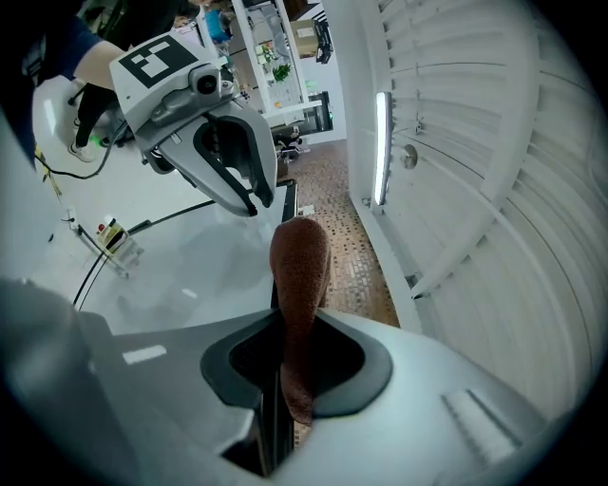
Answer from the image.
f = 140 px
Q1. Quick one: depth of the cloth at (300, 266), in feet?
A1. 0.3 feet

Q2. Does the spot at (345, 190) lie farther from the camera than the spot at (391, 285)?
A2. Yes

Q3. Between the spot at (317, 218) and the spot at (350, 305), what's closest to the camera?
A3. The spot at (350, 305)

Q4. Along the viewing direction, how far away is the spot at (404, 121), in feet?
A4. 3.9 feet

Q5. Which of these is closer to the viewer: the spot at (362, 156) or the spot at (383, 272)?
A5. The spot at (383, 272)

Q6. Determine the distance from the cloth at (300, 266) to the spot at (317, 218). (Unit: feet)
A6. 7.9 feet

